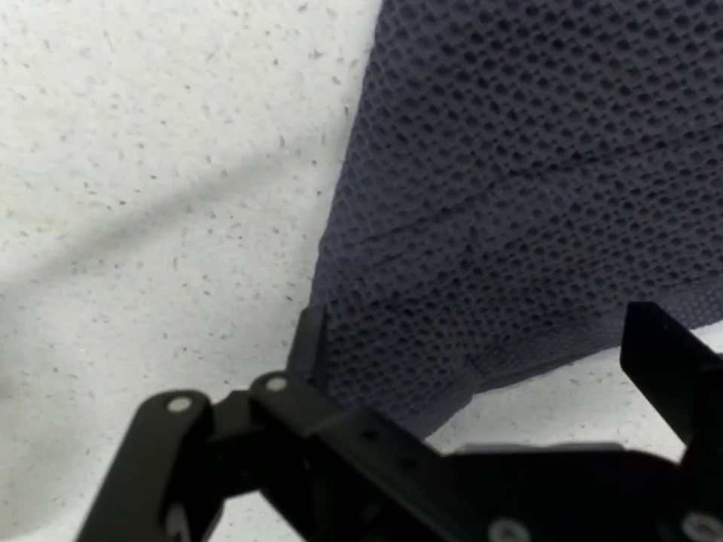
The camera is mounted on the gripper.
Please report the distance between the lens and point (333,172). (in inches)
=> 7.4
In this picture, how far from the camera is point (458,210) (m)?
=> 0.165
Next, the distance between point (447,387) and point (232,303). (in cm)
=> 8.9
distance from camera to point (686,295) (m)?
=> 0.186
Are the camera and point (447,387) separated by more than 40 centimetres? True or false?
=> False.
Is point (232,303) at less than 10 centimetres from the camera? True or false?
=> False.
